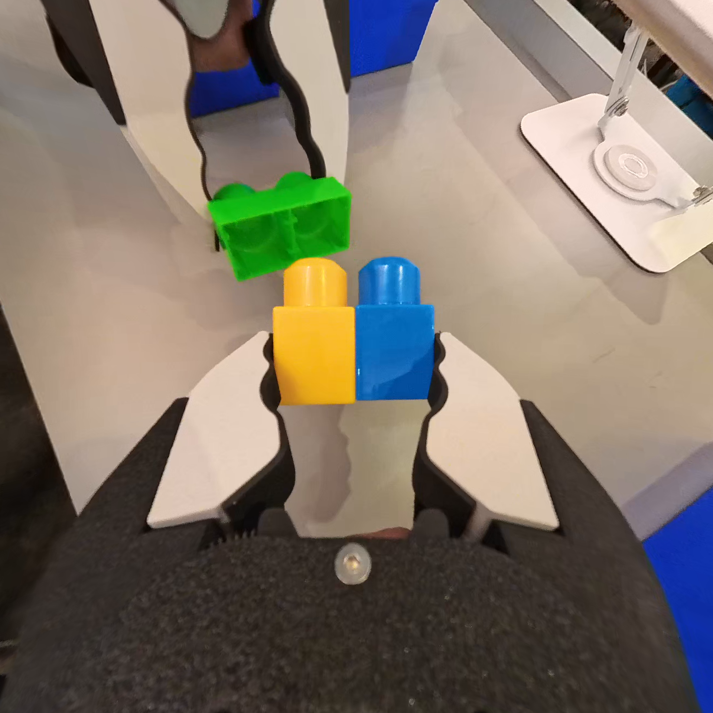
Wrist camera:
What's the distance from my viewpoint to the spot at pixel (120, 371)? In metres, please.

about 0.193 metres

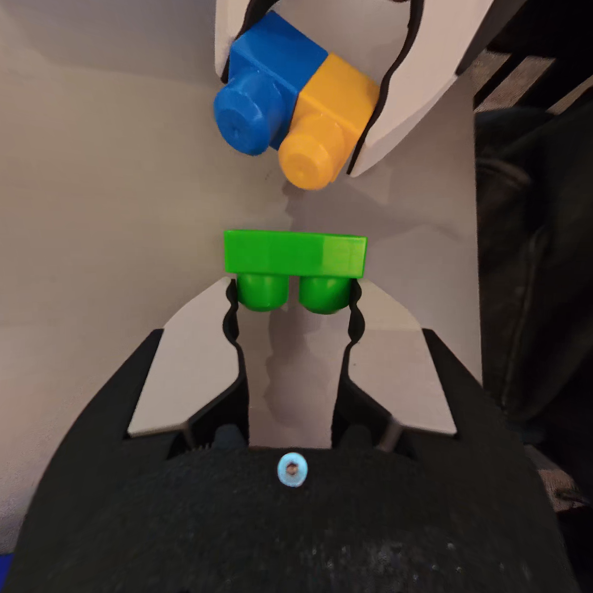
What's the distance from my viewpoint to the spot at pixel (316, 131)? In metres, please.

about 0.105 metres

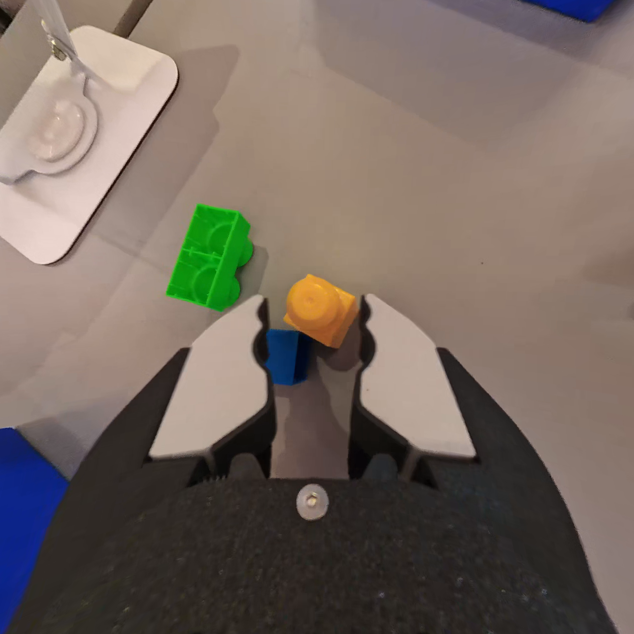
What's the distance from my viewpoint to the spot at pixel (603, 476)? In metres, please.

about 0.141 metres

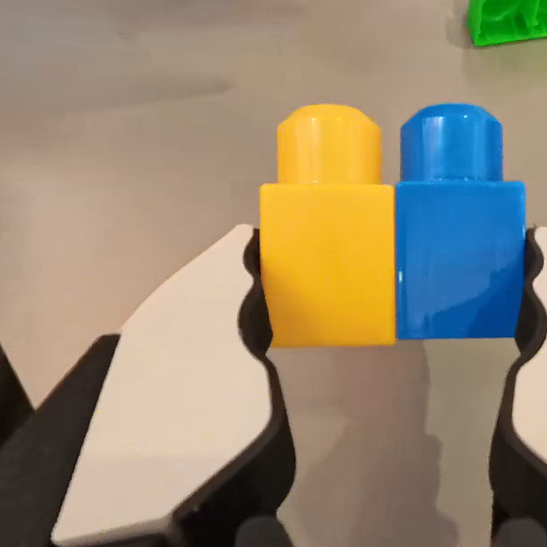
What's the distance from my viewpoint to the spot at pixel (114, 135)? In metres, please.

about 0.283 metres

